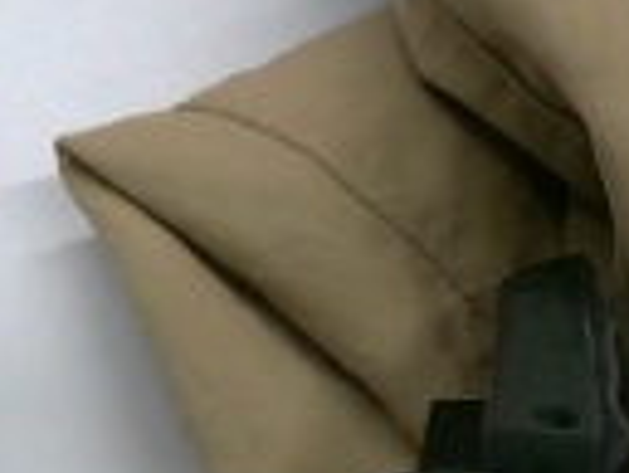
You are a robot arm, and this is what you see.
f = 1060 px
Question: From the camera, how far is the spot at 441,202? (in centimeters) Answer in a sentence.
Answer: The spot at 441,202 is at a depth of 10.8 centimeters.

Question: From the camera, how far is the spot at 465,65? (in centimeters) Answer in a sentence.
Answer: The spot at 465,65 is at a depth of 10.6 centimeters.

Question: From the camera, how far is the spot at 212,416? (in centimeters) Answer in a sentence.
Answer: The spot at 212,416 is at a depth of 9.8 centimeters.

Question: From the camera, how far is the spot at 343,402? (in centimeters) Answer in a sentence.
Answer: The spot at 343,402 is at a depth of 9.9 centimeters.

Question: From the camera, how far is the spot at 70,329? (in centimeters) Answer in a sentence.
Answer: The spot at 70,329 is at a depth of 11.8 centimeters.

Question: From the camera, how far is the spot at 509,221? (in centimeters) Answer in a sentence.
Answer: The spot at 509,221 is at a depth of 10.9 centimeters.

